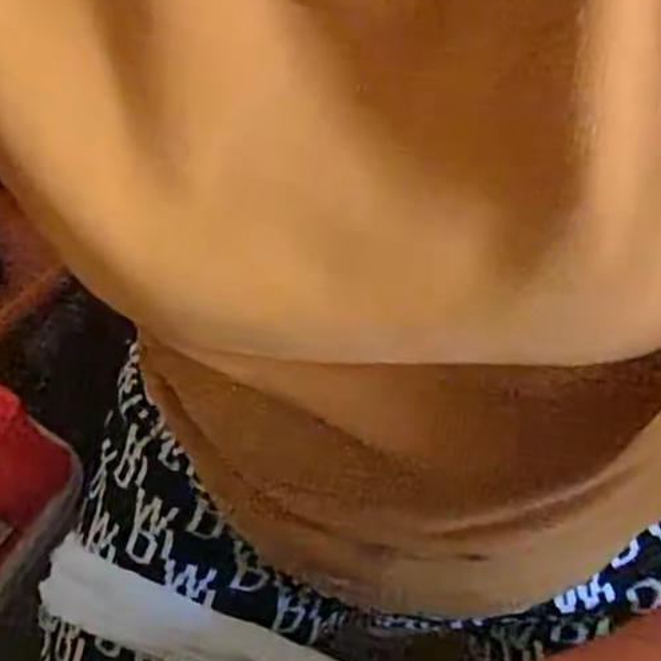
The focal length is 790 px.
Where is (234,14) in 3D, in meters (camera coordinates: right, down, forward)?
(-0.023, -0.075, 0.184)

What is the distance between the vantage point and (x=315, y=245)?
0.695ft

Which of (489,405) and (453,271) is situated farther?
(489,405)

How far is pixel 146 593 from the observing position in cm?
48.6

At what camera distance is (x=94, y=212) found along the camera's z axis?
20.2 cm

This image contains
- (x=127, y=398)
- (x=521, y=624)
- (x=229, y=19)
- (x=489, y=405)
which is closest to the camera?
(x=229, y=19)

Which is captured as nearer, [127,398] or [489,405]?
[489,405]

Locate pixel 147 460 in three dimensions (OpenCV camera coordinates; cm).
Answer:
(-11.2, 7.9, 49.1)

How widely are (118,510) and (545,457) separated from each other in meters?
0.29

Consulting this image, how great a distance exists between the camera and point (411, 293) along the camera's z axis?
213mm

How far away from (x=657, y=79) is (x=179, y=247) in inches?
4.83

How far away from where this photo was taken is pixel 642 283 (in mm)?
196

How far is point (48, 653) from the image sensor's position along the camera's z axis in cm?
52.1

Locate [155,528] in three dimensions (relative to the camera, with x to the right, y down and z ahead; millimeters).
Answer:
(-105, 117, 481)

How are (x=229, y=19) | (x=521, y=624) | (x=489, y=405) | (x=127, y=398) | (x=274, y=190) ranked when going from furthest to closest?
1. (x=127, y=398)
2. (x=521, y=624)
3. (x=489, y=405)
4. (x=274, y=190)
5. (x=229, y=19)

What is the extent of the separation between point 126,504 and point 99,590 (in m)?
0.06

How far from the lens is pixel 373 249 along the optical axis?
0.687 feet

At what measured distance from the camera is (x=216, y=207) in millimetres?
207

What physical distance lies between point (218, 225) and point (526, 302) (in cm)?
8.3

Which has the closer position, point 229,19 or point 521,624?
point 229,19

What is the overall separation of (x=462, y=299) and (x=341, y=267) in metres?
0.03

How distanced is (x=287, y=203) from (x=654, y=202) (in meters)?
0.09

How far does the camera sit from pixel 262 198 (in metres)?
0.21
